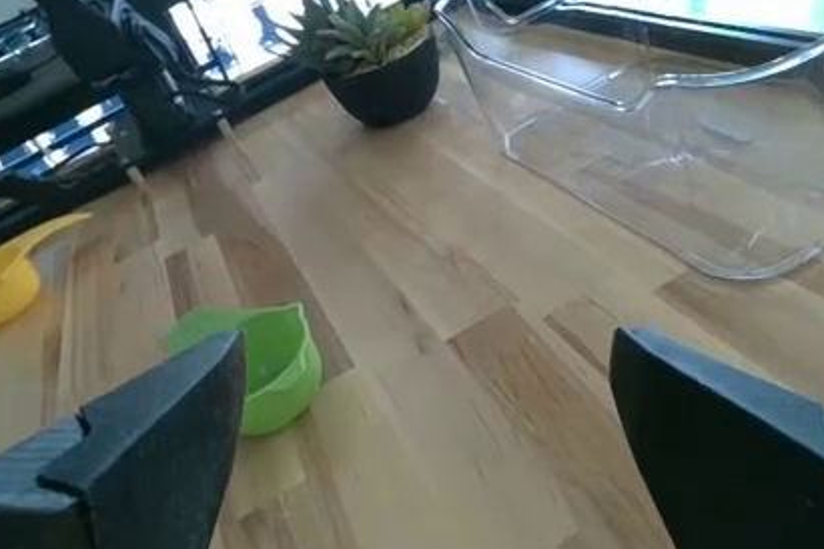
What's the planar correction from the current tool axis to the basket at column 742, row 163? 0.190m to the right, then 0.027m down
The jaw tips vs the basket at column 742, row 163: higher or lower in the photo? lower
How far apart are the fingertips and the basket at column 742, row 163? 0.314m
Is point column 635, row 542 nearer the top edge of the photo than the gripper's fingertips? no
